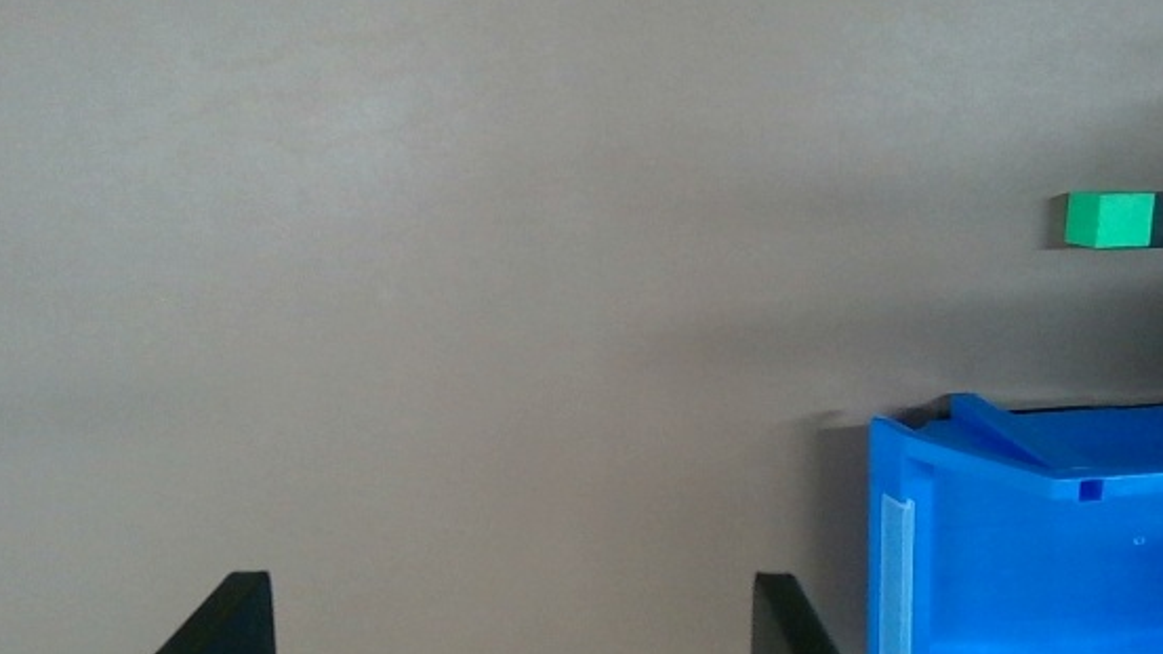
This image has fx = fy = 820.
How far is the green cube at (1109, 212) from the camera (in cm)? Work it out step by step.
Physical size ~ 3.5 cm
Edges: (1109, 192), (1109, 247)
Size in the image = 247 - 192 = 55 px
Distance = focal length * physical size / size in the image = 820 * 3.5 / 55 = 52.2 cm
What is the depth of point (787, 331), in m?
0.572
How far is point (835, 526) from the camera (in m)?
0.597
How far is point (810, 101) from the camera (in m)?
0.543
